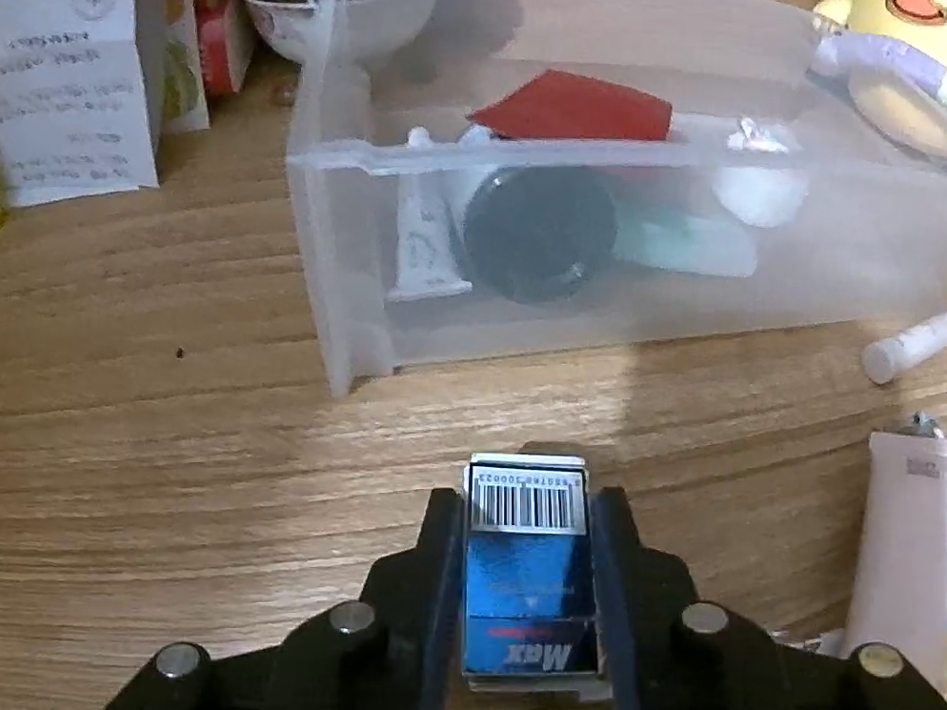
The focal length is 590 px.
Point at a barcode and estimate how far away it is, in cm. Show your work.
Position in the image: (528, 506)
Endpoints: (527, 533), (529, 472)
Size in the image = sqrt((529 - 527)**2 + (533 - 472)**2) = 61 px
True size ~ 1.4 cm
Distance from the camera = focal length * true size / size in the image = 590 * 1.4 / 61 = 13.5 cm
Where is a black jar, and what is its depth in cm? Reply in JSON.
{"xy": [538, 235], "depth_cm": 13.0}
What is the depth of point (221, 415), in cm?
14.7
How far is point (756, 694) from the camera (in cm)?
6.1
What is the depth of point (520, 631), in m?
0.11
